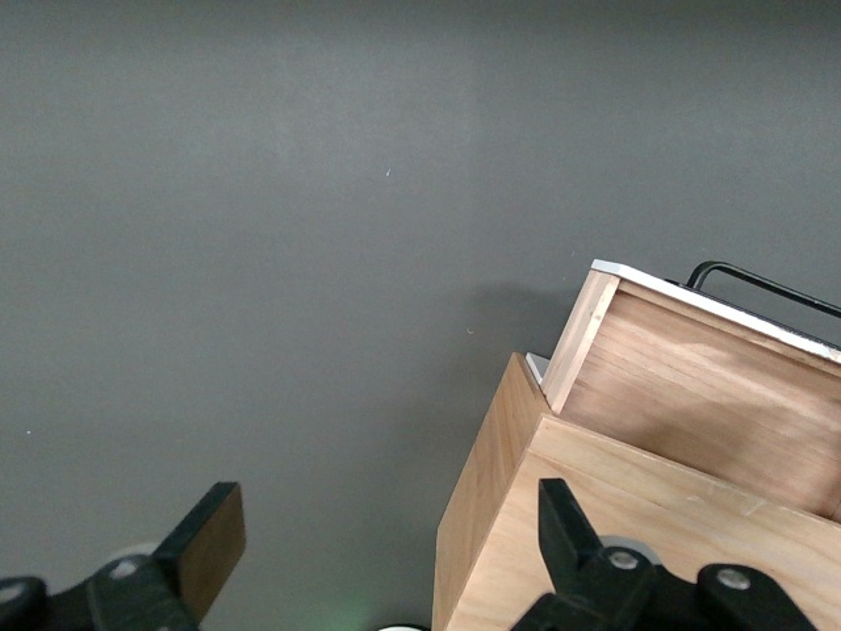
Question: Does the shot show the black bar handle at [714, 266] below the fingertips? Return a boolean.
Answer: False

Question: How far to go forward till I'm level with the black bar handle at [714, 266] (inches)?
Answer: 10.8

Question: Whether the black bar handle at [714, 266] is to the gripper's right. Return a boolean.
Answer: True

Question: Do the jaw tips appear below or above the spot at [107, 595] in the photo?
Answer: Above

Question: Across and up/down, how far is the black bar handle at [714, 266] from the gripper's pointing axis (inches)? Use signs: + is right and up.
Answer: 10.1, 3.4

